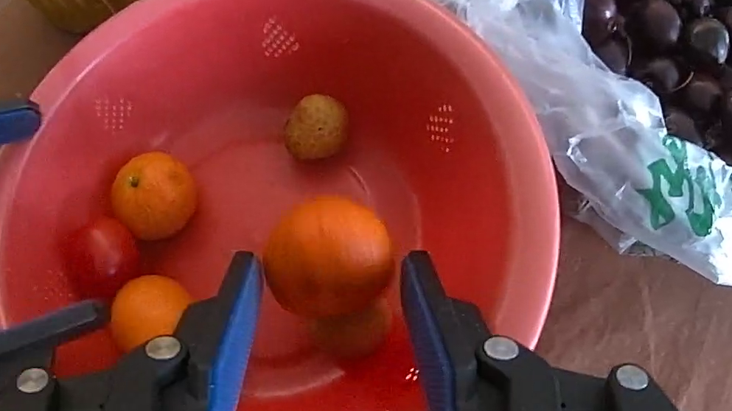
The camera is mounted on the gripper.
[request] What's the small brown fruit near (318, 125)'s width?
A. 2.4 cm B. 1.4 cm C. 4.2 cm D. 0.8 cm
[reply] A.
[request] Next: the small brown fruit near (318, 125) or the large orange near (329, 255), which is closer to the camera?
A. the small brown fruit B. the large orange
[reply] B.
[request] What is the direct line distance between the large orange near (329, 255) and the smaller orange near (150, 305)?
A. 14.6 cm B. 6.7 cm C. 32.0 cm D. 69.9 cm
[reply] B.
